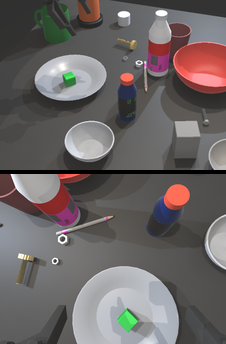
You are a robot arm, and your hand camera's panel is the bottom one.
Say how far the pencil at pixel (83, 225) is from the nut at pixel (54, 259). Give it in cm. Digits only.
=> 9.7
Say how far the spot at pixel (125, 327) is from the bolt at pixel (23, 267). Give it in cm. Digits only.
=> 23.4
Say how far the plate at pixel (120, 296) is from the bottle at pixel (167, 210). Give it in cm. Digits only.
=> 18.0
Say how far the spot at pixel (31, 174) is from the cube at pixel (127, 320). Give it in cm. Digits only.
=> 26.1
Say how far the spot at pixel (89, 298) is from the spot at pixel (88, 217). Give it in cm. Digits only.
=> 17.3
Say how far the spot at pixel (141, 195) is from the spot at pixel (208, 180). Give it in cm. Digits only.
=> 14.8
